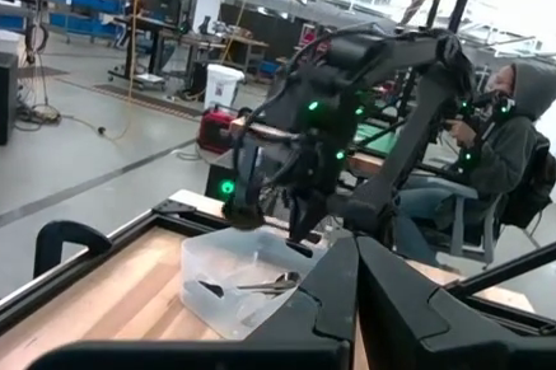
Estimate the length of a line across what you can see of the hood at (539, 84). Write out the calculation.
Physical span ≈ 22.1 cm
Edge pixels: (536, 119), (542, 66)
Apparent span = √((542 − 536)² + (119 − 66)²) = 53 px
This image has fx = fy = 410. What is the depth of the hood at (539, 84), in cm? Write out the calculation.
Depth = focal length × physical span ÷ apparent span = 410 × 22.1 ÷ 53 = 171.0 cm
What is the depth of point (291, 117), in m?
0.460
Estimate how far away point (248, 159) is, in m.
0.508
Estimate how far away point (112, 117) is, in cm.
417.9
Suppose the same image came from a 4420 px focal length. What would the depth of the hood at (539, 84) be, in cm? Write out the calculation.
Depth = focal length × physical span ÷ apparent span = 4420 × 22.1 ÷ 53 = 1843.1 cm
